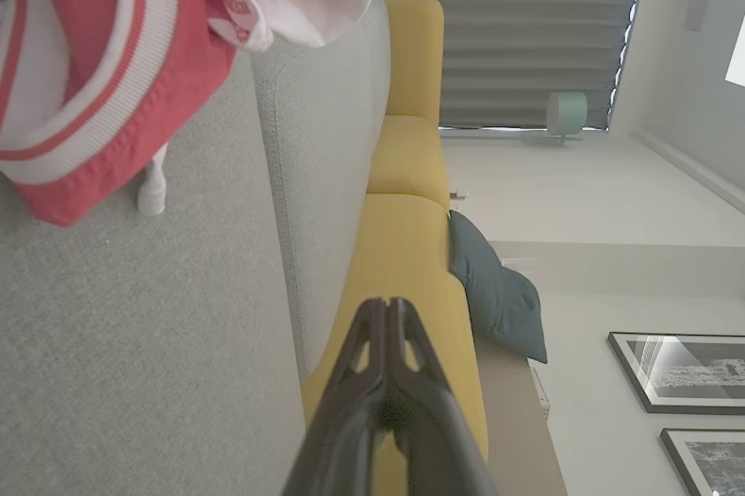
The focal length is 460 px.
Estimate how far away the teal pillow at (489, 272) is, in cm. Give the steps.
Physical size ≈ 46.1 cm
Edge pixels: (471, 223), (521, 355)
Size in pixels = sqrt((521 - 471)^2 + (355 - 223)^2) = 141 px
Distance = focal length * physical size / size in pixels = 460 * 46.1 / 141 = 150.4 cm
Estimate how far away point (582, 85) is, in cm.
357.4
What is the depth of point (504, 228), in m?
2.217
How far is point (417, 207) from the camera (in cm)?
164.6
